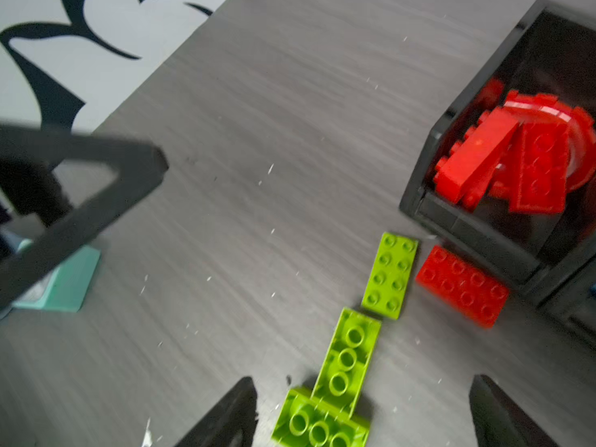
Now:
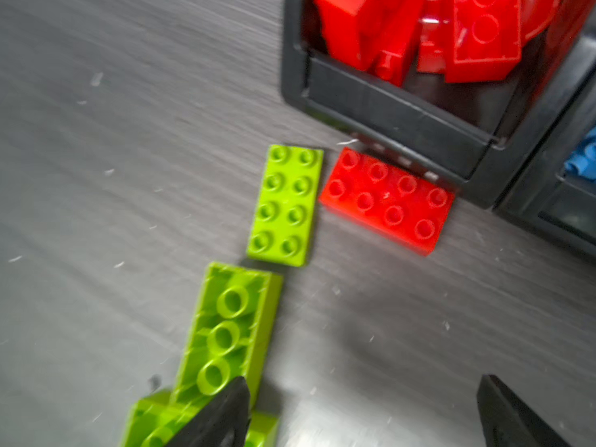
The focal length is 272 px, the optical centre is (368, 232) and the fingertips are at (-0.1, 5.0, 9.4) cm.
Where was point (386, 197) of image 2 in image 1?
[462, 285]
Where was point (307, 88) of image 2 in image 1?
[418, 208]
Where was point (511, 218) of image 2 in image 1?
[550, 315]
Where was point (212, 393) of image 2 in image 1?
[337, 394]
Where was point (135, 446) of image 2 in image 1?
[284, 418]
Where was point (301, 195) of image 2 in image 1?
[402, 271]
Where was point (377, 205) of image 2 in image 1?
[456, 289]
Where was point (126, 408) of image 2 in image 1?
[269, 393]
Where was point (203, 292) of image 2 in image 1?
[337, 325]
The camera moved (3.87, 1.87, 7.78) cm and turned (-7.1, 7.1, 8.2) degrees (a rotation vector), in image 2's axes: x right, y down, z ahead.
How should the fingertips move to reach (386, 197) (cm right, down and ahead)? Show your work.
Same point in image 1: (462, 285)
Lens distortion: small
Without the rotation = (462, 285) rotated by (7.1, -7.1, -8.2) degrees = (429, 239)
Parallax in x = 429 - 386 = 43 px
Pixels from centre = 429 - 368 = 61 px
Depth = (focal length * move right - pixels from centre * move ahead) / parallax = (272 * 3.87 - 61 * 7.78) / 43 = (1052.64 - 474.58) / 43 = 578.06 / 43 = 13.4 cm
Right of the camera = (x - centre x) * depth / focal length = (386 - 368) * 13.4 / 272 = 0.9 cm
Down from the camera = (y - centre y) * depth / focal length = (197 - 232) * 13.4 / 272 = -1.7 cm
From the fingertips = (right, down, depth) - fingertips = (0.9, -1.7, 13.4) - (-0.1, 5.0, 9.4) = (1.0, -6.7, 4.0) cm
Between the fingers? no
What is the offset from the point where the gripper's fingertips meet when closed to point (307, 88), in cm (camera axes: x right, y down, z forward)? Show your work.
Same point in image 1: (418, 208)
Lens distortion: small, but non-square pixels can throw off triangulation
Depth by eye: about 13.5 cm
Right of the camera: about -3.1 cm
Down from the camera: about -6.7 cm
From the fingertips = (right, down, depth) - fingertips = (-3.1, -6.7, 13.5) - (-0.1, 5.0, 9.4) = (-3.0, -11.7, 4.1) cm
Between the fingers? no
